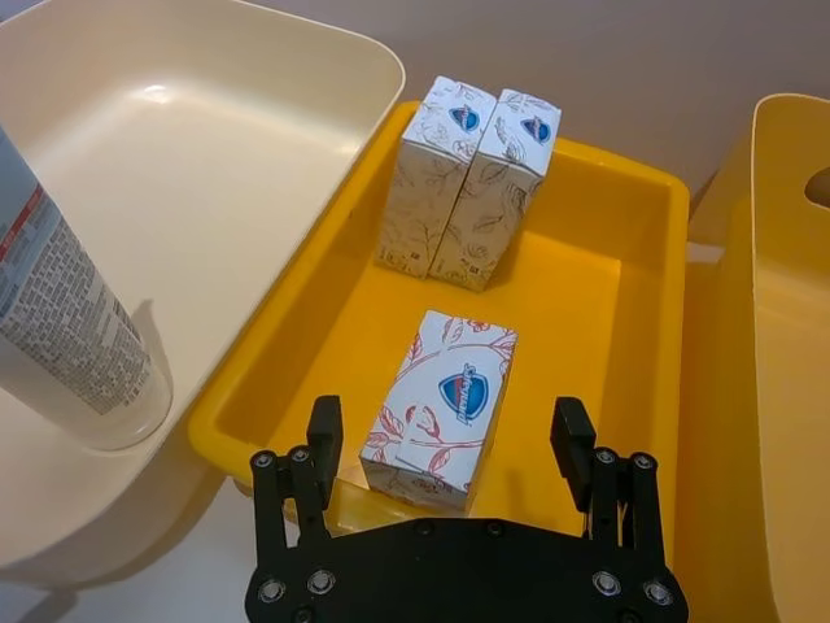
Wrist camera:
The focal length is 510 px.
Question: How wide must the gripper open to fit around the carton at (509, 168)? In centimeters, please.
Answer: About 3.3 cm across.

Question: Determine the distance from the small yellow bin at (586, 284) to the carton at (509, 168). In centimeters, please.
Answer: Roughly 12.5 cm.

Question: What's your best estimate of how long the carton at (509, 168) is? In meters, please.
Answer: around 0.112 m

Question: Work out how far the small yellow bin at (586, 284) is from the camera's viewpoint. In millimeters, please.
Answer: 333 mm.

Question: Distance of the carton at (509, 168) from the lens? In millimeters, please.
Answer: 241 mm, roughly.

